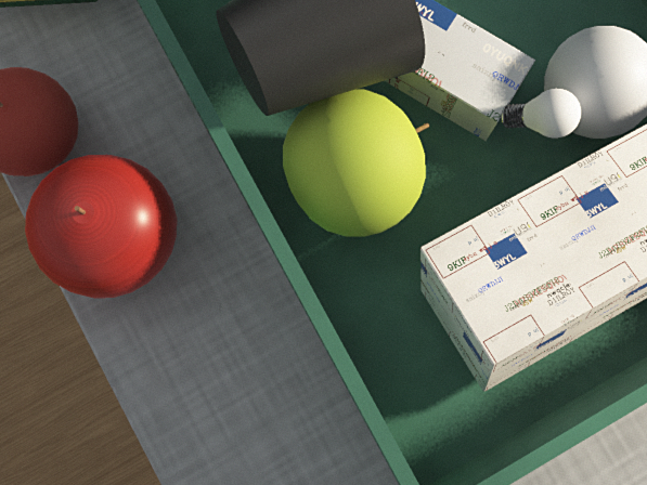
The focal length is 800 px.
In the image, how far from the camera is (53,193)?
429mm

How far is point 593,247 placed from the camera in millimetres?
408

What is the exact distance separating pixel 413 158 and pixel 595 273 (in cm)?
11.2

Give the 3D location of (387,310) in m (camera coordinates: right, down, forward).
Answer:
(0.039, 0.041, 0.484)

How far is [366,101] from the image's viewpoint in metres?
0.43

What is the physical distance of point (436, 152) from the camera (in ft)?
1.64

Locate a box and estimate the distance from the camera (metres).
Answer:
[611, 231], 0.410 metres

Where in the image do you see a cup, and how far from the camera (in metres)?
(321, 37), 0.391 metres

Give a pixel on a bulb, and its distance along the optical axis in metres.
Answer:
[545,114], 0.435 metres

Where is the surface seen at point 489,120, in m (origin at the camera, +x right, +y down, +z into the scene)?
(0.098, -0.072, 0.469)

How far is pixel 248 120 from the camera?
50.6 cm

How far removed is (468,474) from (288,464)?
4.22 inches

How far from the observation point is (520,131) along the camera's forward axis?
1.648ft

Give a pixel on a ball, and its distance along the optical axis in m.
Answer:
(606, 79), 0.441 m

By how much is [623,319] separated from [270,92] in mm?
256

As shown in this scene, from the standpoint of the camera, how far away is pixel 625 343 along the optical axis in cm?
47.9

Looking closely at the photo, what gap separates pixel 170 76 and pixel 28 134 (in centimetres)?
10.1

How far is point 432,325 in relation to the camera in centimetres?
48.2
